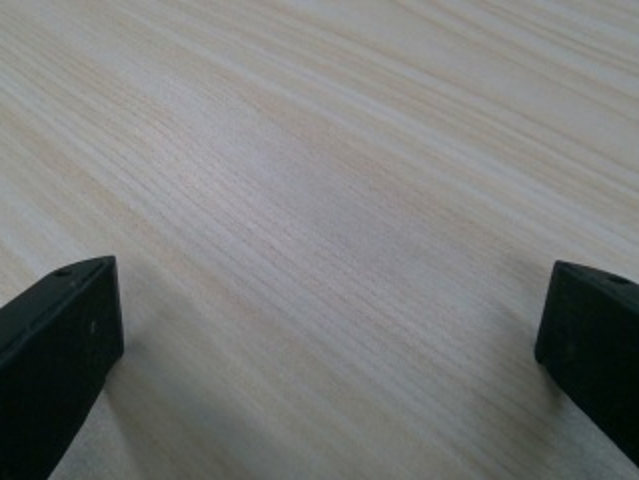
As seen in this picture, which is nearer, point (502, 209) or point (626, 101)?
point (502, 209)

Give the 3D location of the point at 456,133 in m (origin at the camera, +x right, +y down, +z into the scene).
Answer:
(0.039, -0.031, 0.129)

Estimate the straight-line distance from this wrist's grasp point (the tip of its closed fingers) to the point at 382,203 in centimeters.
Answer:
2.4

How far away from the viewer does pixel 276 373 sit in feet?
0.31

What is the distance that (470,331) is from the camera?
0.336 feet

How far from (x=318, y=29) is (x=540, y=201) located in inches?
3.47

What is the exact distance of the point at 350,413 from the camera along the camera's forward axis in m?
0.09

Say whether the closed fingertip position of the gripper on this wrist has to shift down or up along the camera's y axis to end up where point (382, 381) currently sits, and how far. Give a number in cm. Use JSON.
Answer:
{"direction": "down", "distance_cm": 2.4}

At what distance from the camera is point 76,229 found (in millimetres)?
107

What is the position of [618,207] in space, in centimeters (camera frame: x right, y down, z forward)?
(7.9, -0.9, 12.1)

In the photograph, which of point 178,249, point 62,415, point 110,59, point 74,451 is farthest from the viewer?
point 110,59

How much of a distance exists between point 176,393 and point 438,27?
13.9 cm

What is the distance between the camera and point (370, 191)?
0.386 ft

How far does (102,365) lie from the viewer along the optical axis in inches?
2.90

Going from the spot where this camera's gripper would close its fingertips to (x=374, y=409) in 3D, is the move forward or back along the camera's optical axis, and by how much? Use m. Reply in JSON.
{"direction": "back", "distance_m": 0.020}

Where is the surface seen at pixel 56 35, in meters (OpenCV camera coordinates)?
(-0.088, -0.069, 0.138)

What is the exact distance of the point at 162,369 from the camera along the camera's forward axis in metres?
0.09

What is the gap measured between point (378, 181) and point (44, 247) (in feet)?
0.29

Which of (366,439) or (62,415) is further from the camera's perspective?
(366,439)

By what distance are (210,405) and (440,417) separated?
49 millimetres

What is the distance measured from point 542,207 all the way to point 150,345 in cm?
10.5

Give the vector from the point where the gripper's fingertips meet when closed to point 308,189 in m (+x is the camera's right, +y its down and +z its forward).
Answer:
(-0.003, -0.020, 0.004)

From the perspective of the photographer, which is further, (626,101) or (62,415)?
(626,101)

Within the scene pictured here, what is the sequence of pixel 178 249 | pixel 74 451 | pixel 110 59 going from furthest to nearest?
pixel 110 59 → pixel 178 249 → pixel 74 451

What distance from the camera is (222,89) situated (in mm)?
131

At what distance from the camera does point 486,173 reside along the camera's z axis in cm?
12.3

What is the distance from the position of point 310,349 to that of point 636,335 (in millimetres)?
58
